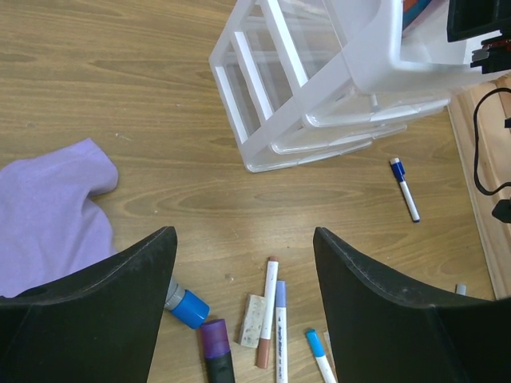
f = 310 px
How long is a straight line from the fingertips to the purple cloth at pixel (47, 215)? A rough figure will do. Answer: 0.20 m.
Is the small eraser at pixel (253, 321) beyond where the jaws end up after a 0.02 m advance along their pointing direction? Answer: Yes.
Give me the fingertip distance to the blue-capped pen at pixel (188, 308). A rough figure will do. Answer: 0.19 m.
How far do the fingertips need to slide left or right to match up with the purple marker at pixel (215, 348)? A rough figure will do. Answer: Left: 0.04 m.
After going 0.3 m forward, am I still short of the white organiser at pixel (320, 88)? Answer: No.
